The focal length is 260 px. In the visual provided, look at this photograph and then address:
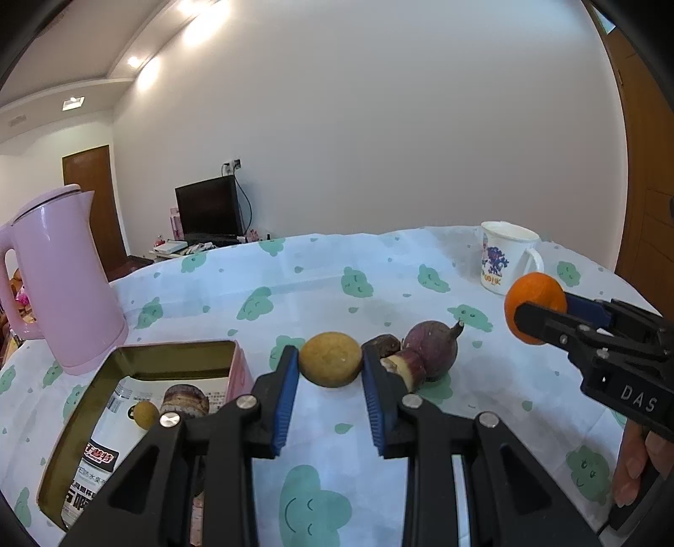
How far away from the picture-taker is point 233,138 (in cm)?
153.8

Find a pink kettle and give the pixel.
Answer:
(63, 277)

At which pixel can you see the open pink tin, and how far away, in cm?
[126,351], 19.4 cm

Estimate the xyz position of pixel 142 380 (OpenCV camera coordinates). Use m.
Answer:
(-0.199, 0.098, 0.207)

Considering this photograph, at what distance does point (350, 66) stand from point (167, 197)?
6.955 feet

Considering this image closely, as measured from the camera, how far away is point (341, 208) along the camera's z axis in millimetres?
1431

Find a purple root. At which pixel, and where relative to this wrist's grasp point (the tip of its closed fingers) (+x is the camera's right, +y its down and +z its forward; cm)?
[431,349], offset (8.1, 1.5, 6.1)

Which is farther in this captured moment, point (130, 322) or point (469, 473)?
point (130, 322)

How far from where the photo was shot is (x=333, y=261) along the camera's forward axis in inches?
15.47

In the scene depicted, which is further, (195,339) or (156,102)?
(156,102)

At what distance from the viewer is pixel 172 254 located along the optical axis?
181.3 cm

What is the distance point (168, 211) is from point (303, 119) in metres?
1.814

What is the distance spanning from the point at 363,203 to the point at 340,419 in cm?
132.2

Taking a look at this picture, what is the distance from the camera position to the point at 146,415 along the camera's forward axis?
0.492ft

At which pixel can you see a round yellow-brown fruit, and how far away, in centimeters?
(331, 359), 10.6 centimeters

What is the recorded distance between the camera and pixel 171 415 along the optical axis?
64mm

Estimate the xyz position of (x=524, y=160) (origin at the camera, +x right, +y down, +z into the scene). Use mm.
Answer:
(939, -619, 866)

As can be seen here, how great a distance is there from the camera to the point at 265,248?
39.2 centimetres

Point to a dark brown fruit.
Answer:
(381, 344)

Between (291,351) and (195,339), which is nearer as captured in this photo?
(291,351)

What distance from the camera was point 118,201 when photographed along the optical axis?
2829 millimetres

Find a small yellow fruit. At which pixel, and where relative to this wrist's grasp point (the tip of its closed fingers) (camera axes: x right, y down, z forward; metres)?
(145, 414), offset (-0.149, 0.068, 0.019)

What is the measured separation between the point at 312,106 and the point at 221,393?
1534 mm
